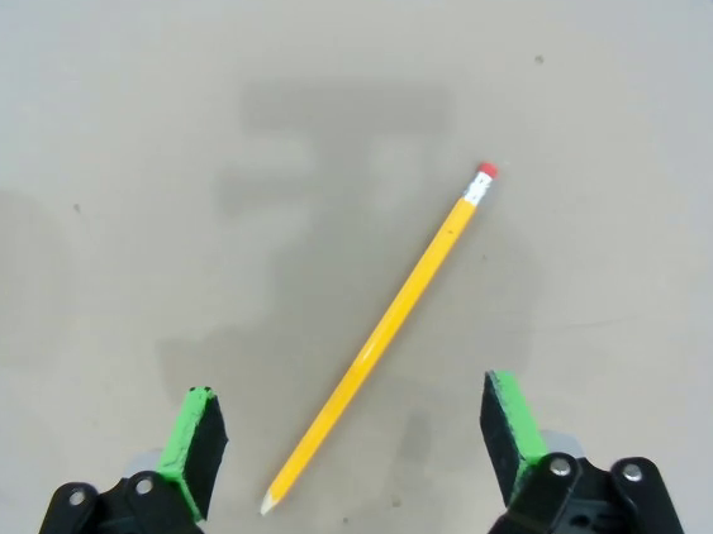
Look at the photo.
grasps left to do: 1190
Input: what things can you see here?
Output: a pencil and two gripper fingers
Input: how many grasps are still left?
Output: there are 1190 grasps left to do.
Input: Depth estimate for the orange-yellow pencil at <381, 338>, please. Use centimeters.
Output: 18.0
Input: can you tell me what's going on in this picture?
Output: a yellow pencil with a pink-red eraser lies diagonally on a plain grey surface, with two black and green gripper fingers at the bottom and a shadow across the surface.
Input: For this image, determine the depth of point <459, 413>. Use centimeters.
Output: 19.2
